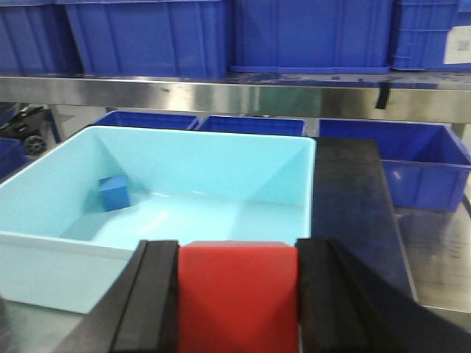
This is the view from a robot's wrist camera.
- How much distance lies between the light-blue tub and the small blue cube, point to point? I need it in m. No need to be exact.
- 0.15 meters
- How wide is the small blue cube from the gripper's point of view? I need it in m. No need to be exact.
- 0.04 meters
